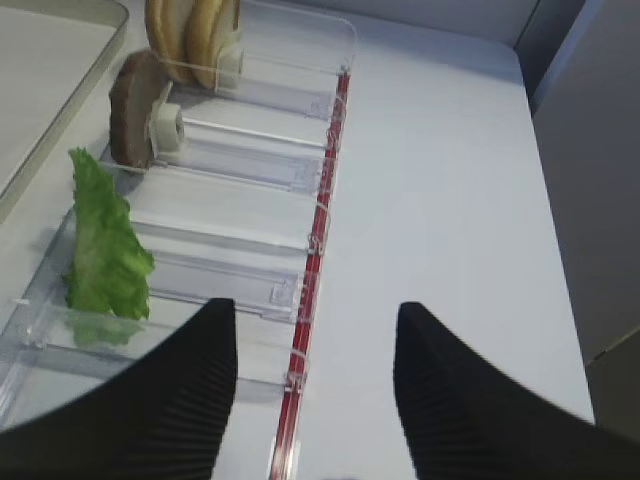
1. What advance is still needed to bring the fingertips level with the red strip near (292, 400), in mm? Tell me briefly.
It's 140 millimeters.
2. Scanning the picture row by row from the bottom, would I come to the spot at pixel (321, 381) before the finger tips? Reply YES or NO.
YES.
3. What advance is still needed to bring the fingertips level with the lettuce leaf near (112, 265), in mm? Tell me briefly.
It's 143 millimeters.
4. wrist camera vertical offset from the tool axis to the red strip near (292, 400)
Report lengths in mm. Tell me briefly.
147 millimeters down relative to the gripper axis.
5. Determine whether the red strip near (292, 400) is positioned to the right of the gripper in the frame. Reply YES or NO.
NO
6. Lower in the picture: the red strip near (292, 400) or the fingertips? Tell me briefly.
In the picture, the red strip near (292, 400) appears lower than the fingertips.
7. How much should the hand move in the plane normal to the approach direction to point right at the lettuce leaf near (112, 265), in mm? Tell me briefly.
Shift 116 millimeters left and 54 millimeters down.
